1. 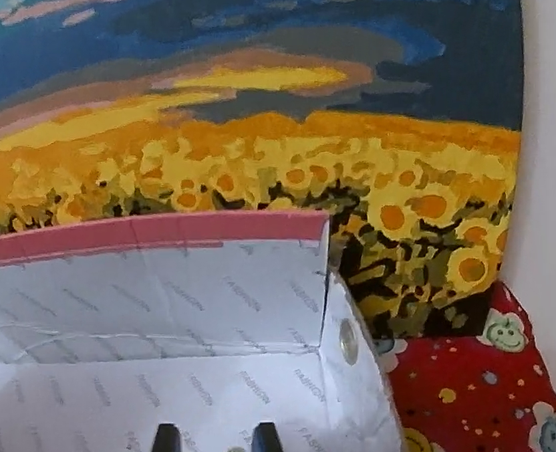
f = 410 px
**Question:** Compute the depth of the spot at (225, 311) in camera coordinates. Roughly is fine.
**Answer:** Roughly 19 centimetres from the viewpoint.

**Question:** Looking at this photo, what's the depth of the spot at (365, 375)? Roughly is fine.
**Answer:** Approximately 14 centimetres.

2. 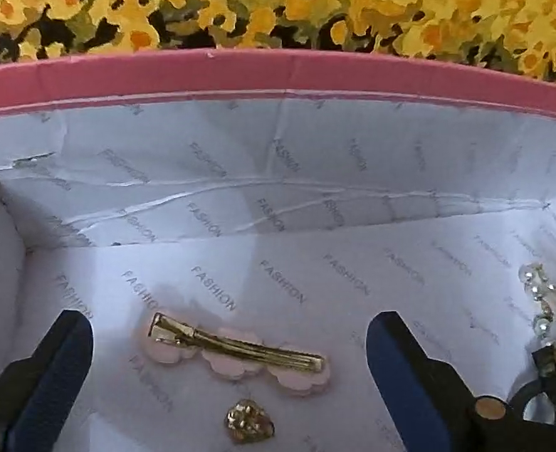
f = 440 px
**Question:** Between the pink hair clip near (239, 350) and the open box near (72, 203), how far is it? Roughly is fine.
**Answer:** Roughly 8 centimetres in a straight line.

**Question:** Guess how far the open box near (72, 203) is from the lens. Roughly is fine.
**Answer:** It's about 14 centimetres away.

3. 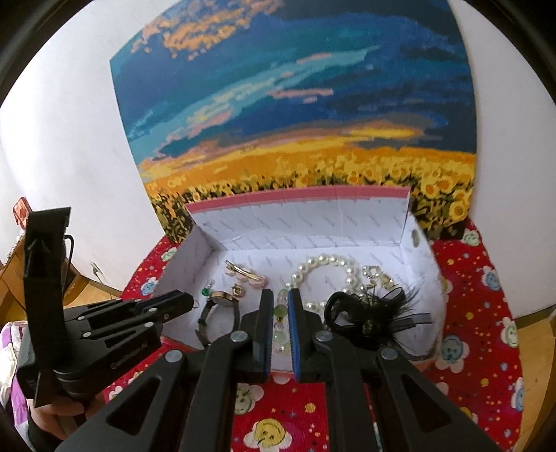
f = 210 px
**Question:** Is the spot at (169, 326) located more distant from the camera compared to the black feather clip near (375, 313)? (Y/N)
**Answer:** Y.

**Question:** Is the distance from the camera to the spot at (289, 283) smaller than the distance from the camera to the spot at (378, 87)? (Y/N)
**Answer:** N.

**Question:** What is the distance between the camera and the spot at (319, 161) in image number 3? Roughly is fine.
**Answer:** Its depth is about 22 centimetres.

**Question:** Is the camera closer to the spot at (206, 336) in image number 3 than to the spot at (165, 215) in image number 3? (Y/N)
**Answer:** Y.

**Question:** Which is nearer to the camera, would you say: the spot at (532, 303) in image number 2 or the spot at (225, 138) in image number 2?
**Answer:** The nearer one is the spot at (225, 138) in image number 2.

